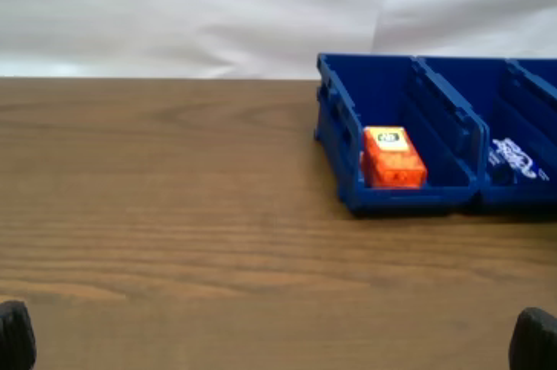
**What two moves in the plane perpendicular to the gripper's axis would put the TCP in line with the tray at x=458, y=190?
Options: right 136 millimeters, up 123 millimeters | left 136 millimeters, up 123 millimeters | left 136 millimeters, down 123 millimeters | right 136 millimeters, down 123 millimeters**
right 136 millimeters, down 123 millimeters

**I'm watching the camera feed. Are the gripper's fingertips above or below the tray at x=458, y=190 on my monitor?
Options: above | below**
below

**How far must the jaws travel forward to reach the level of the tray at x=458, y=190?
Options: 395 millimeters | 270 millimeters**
270 millimeters

